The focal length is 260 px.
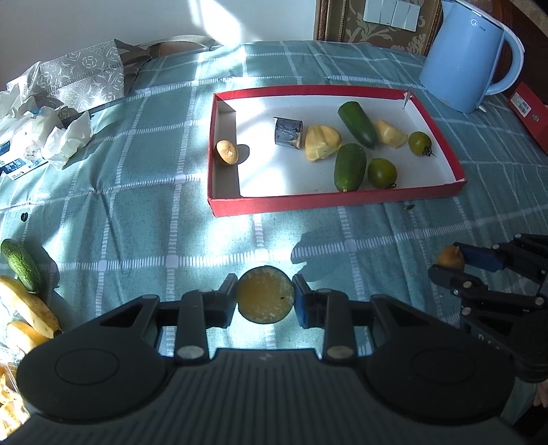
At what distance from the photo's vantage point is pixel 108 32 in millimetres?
474

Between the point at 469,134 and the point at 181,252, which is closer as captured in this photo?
the point at 181,252

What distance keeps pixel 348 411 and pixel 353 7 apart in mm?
730

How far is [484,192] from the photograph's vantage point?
11.09 inches

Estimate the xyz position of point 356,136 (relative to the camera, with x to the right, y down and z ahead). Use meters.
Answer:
(0.118, -0.105, 0.306)

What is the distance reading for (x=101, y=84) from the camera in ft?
1.149

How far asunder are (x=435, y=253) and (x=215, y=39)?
72.5cm

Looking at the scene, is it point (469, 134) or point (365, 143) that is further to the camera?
point (469, 134)

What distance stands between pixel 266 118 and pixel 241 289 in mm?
271

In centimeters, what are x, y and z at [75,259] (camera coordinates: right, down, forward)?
(-22.4, 5.0, 23.9)

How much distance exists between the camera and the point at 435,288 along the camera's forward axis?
22.2cm

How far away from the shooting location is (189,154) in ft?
1.013

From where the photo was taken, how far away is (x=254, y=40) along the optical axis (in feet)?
1.991

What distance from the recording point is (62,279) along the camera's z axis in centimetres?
22.7

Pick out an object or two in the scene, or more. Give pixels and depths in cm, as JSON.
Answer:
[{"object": "red tray", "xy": [328, 202], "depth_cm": 25.4}, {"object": "cut round fruit", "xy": [265, 295], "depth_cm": 12.8}, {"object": "patterned bag", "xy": [82, 71], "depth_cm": 31.9}, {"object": "small brown fruit", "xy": [226, 152], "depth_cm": 27.7}, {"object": "checked teal cloth", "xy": [144, 191], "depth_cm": 28.1}]

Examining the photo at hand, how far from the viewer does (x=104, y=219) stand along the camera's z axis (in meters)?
0.264

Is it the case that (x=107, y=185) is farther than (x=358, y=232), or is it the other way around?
(x=107, y=185)

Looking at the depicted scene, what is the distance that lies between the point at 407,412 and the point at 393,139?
0.327 m
